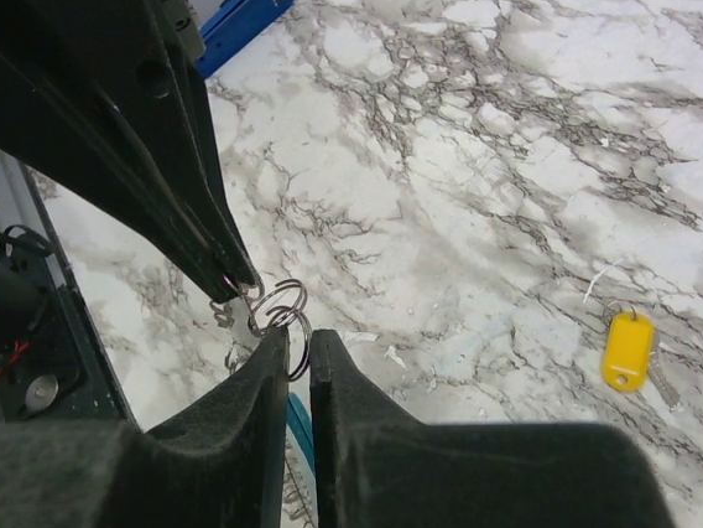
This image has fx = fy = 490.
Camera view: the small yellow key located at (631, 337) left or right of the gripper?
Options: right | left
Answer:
right
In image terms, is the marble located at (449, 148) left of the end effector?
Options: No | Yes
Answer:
No
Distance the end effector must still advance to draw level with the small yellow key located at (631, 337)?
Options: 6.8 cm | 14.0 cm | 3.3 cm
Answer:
6.8 cm
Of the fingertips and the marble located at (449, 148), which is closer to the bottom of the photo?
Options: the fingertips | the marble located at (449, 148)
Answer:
the fingertips
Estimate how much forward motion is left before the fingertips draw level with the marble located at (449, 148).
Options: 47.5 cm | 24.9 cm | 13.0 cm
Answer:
24.9 cm
